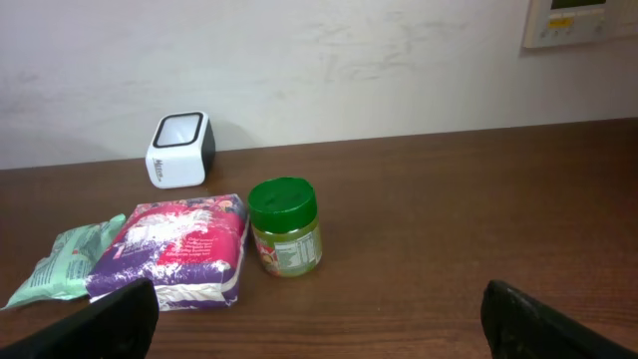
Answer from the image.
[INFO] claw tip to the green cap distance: 8.4 inches
